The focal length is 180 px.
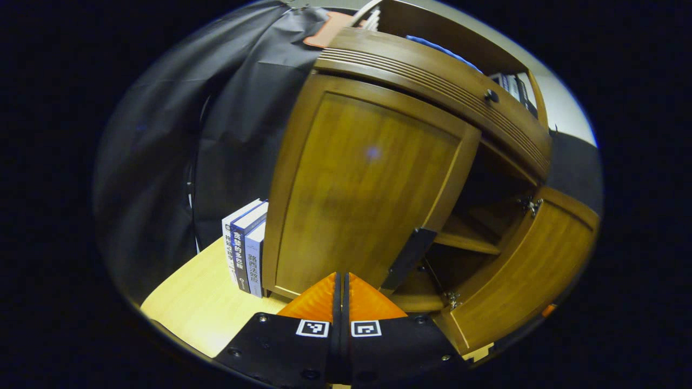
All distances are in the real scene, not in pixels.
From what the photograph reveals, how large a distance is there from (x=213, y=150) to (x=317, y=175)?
44.4 centimetres

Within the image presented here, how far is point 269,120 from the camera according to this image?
0.512 metres

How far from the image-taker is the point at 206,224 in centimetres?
50.7

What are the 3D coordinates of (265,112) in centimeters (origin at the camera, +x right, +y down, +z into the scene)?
(-27.7, -32.4, 48.5)

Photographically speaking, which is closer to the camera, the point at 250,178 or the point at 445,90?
the point at 445,90

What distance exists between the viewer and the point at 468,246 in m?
0.280

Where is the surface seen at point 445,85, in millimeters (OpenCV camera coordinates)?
(151, -191, 178)

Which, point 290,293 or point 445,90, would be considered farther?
point 290,293

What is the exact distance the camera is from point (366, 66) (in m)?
0.178

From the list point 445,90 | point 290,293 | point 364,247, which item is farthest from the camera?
point 290,293

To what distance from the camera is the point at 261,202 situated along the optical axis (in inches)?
16.97

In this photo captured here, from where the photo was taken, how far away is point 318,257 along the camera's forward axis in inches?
11.54

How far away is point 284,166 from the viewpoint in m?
0.236

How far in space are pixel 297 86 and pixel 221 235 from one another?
0.735 metres

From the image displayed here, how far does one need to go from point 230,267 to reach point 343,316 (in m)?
0.434

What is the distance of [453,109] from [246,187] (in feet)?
2.206

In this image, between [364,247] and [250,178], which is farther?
[250,178]

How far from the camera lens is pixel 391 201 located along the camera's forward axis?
0.818 feet

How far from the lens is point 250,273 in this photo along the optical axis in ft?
1.092

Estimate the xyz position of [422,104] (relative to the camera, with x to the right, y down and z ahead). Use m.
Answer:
(0.107, -0.145, 0.193)

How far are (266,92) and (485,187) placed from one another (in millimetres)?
815

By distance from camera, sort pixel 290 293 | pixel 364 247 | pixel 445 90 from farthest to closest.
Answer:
pixel 290 293 > pixel 364 247 > pixel 445 90

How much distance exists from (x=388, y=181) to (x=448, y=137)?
0.397 feet
